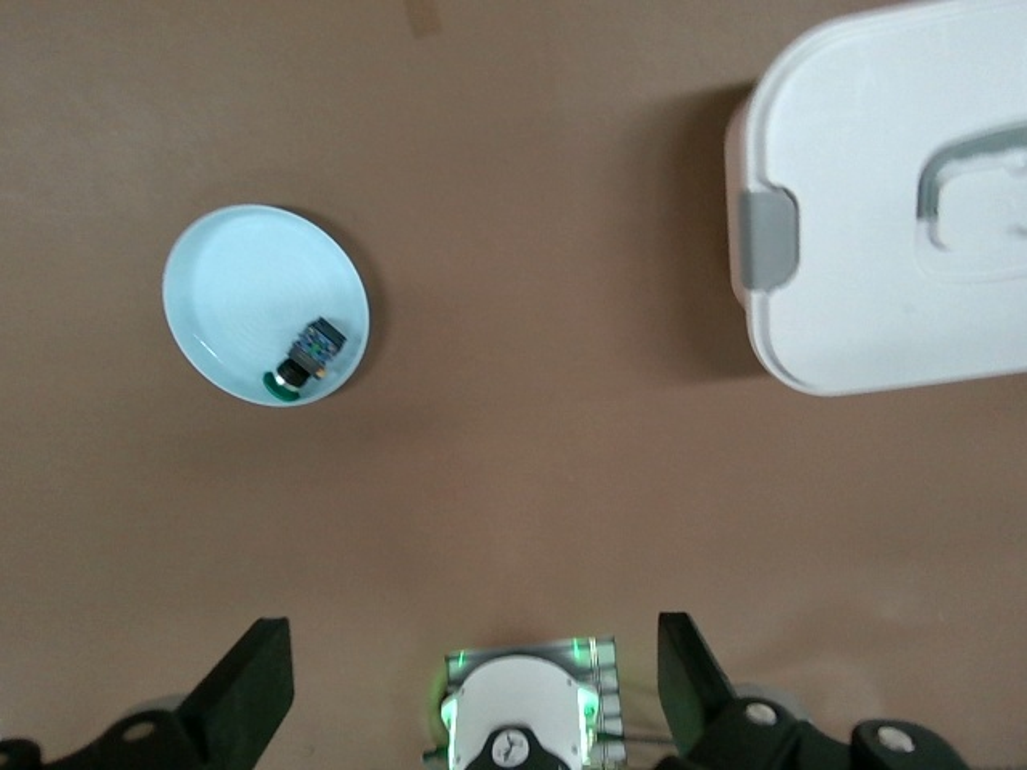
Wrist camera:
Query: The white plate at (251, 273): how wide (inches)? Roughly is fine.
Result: Around 7 in.
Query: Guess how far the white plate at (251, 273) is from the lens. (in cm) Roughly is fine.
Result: Around 56 cm.
